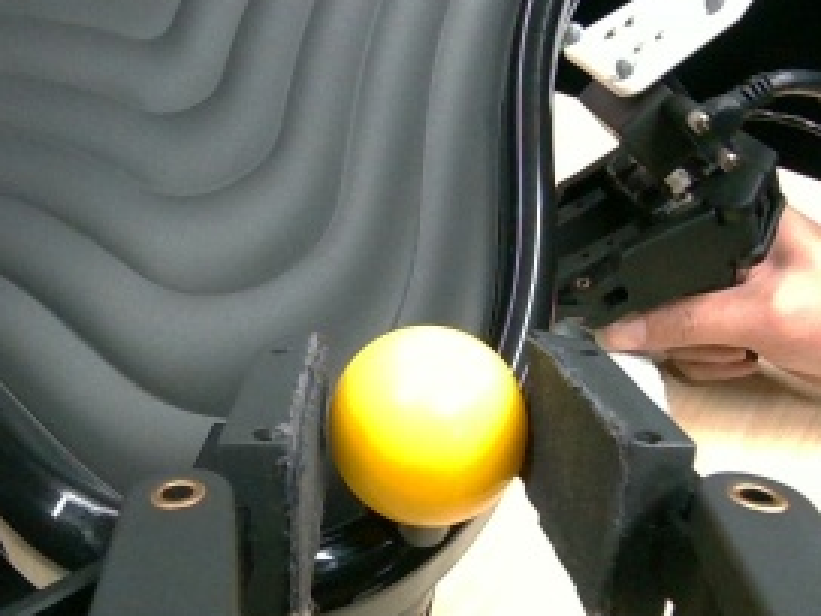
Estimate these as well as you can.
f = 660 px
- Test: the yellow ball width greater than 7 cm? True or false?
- false
